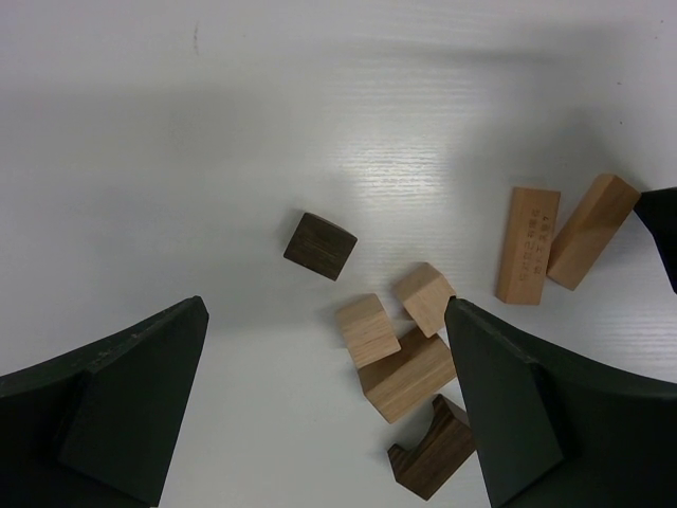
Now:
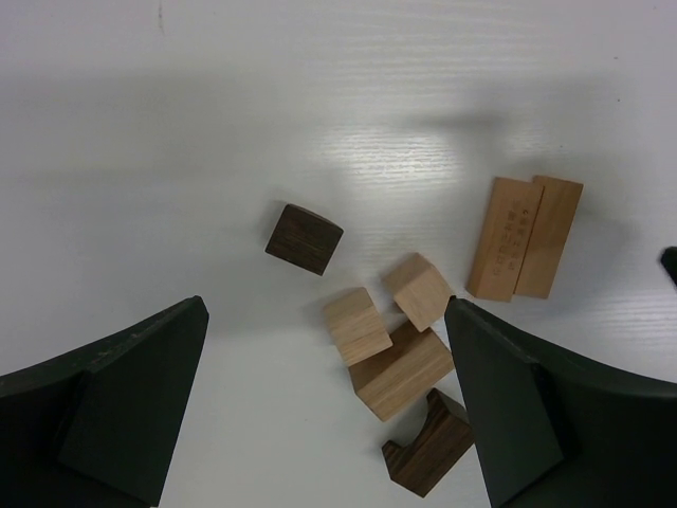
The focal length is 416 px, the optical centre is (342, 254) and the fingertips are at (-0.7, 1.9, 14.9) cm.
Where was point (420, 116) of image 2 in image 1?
[432, 134]
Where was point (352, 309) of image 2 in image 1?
[364, 313]
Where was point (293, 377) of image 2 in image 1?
[304, 377]
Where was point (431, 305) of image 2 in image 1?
[439, 313]
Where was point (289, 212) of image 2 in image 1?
[307, 220]
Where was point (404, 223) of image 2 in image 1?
[415, 234]
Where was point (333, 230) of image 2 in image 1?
[348, 238]
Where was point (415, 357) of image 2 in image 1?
[422, 361]
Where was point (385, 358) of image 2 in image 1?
[394, 361]
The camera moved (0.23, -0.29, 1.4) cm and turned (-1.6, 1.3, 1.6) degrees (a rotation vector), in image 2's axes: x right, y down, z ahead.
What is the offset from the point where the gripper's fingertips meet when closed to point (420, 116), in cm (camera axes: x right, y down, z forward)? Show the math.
In image 1: (432, 134)
Lens distortion: small
With the camera's turn undone = (432, 134) rotated by (1.6, -1.3, -1.6) degrees = (419, 120)
Disparity in y = 120 − 116 = 4 px, too small to triangulate
Depth ≈ 23.7 cm
Right of the camera = (x − centre x) × depth ÷ focal length = (420 − 342) × 23.7 ÷ 416 = 4.4 cm
Down from the camera = (y − centre y) × depth ÷ focal length = (116 − 254) × 23.7 ÷ 416 = -7.9 cm
Offset = (right, down, depth) − fingertips = (4.4, -7.9, 23.7) − (-0.7, 1.9, 14.9) = (5.1, -9.8, 8.8) cm
Would closing now pinch that exact spot? no
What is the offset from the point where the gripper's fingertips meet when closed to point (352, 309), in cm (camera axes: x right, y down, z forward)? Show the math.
In image 1: (364, 313)
Lens distortion: small
With the camera's turn undone = (364, 313) rotated by (1.6, -1.3, -1.6) degrees = (356, 301)
Disparity in y = 301 − 309 = -8 px, too small to triangulate
Depth ≈ 23.7 cm
Right of the camera = (x − centre x) × depth ÷ focal length = (352 − 342) × 23.7 ÷ 416 = 0.6 cm
Down from the camera = (y − centre y) × depth ÷ focal length = (309 − 254) × 23.7 ÷ 416 = 3.1 cm
Offset = (right, down, depth) − fingertips = (0.6, 3.1, 23.7) − (-0.7, 1.9, 14.9) = (1.3, 1.2, 8.8) cm
Would closing now pinch that exact spot? no
